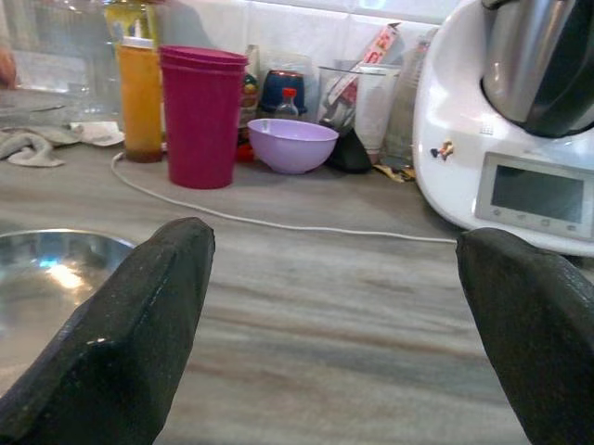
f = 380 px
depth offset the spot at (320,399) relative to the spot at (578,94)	-6.7 inches.
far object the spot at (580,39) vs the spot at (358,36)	The spot at (358,36).
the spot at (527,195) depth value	15.8 inches.
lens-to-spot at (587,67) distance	14.1 inches.
